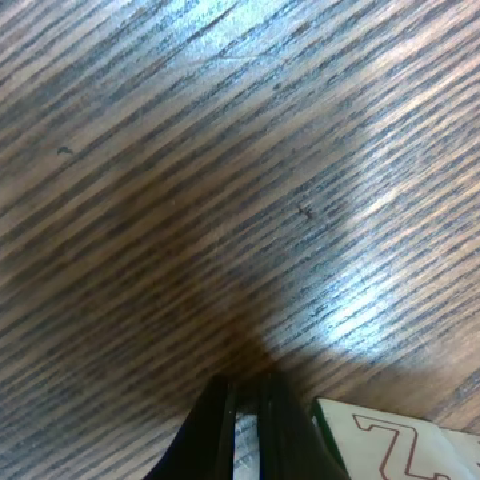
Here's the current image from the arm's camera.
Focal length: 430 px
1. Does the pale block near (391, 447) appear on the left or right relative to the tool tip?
right
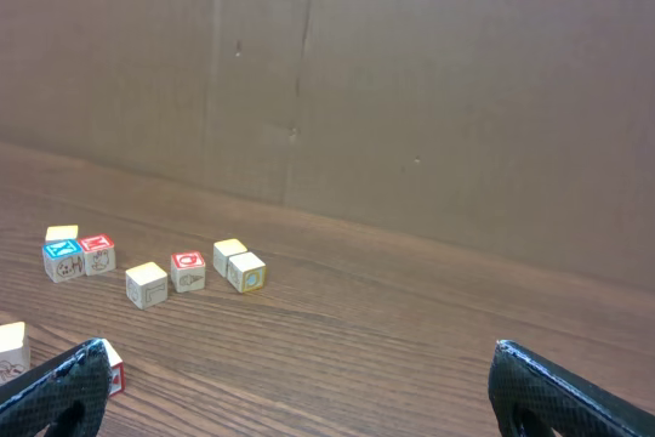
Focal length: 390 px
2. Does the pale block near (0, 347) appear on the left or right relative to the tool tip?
left
